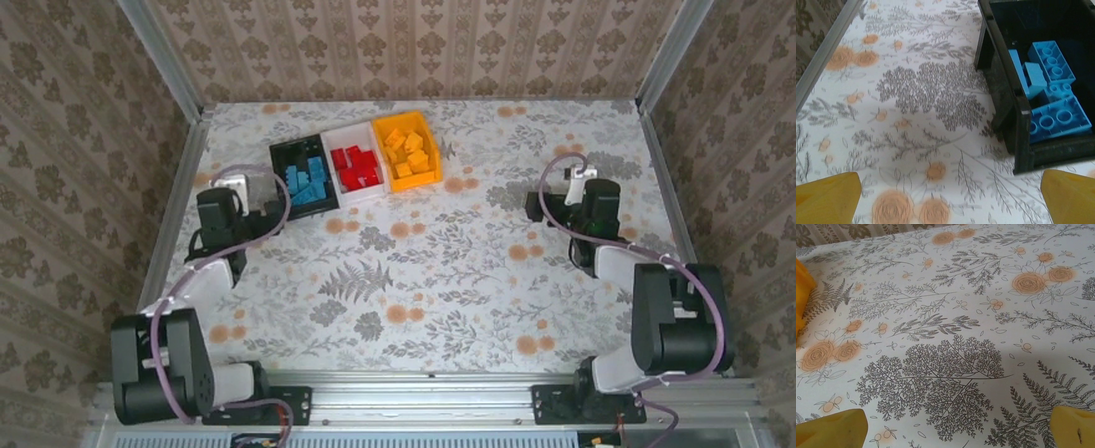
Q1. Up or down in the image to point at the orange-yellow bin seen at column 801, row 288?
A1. Up

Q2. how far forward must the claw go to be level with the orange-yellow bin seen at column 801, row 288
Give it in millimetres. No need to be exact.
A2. Roughly 232 mm

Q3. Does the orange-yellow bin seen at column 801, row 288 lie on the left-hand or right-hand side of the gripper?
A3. Left

